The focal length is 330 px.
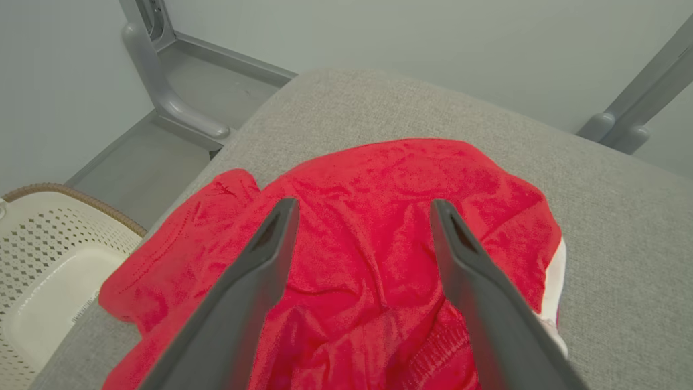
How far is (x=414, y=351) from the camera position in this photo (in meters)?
0.166

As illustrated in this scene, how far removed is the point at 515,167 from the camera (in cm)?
28.5

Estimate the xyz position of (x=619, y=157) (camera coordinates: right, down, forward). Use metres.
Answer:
(0.277, -0.038, 0.319)

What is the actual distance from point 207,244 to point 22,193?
0.470 m

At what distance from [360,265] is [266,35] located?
2.236 ft

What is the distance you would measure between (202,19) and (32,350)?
719mm

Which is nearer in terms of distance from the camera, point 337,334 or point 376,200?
point 337,334

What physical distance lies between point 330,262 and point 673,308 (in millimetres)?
246

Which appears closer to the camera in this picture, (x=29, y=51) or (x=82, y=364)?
(x=82, y=364)

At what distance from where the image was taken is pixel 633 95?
0.524 m

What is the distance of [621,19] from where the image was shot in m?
0.455

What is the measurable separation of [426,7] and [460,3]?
0.058 metres

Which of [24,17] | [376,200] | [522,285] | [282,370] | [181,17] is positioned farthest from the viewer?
[181,17]

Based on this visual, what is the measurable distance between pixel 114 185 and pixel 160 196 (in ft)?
0.303

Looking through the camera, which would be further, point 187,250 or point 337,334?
point 187,250

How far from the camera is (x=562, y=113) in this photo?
59.5 centimetres

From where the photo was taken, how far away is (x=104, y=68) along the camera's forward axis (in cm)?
53.3

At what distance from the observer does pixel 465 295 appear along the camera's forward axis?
80 millimetres

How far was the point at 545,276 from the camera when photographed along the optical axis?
19.4 cm

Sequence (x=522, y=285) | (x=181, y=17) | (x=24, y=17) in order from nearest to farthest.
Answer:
(x=522, y=285) → (x=24, y=17) → (x=181, y=17)

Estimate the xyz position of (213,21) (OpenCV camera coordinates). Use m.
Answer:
(-0.307, -0.400, 0.748)

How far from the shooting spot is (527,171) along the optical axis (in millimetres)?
284

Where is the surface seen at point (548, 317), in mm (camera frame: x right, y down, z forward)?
(116, 70, 183)
